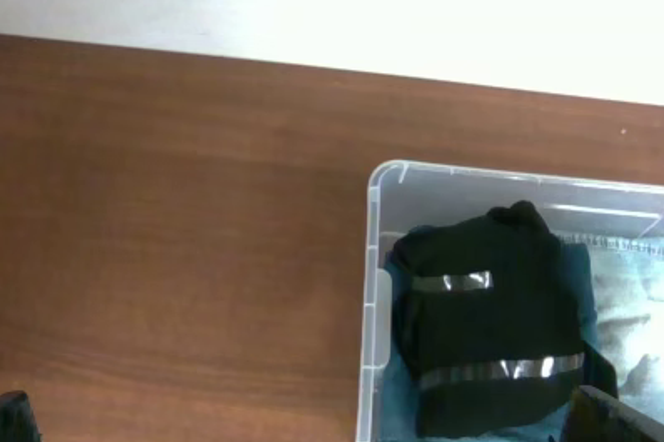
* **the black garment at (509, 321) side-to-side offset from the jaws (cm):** right by 16.7
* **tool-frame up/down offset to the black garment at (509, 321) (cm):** down by 19.3
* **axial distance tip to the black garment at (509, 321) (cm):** 29.7
